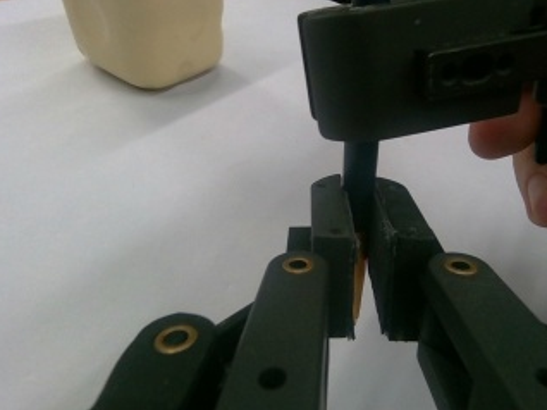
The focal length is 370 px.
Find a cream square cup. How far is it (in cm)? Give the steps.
Location: (150, 38)
Endpoints: (78, 43), (222, 43)
Size in the image = 222 - 78 = 144 px
Physical size ~ 9.7 cm
Depth = focal length * physical size / size in the image = 370 * 9.7 / 144 = 24.9 cm
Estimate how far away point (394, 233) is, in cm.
8.0
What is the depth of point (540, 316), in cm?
18.2
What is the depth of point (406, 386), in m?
0.149
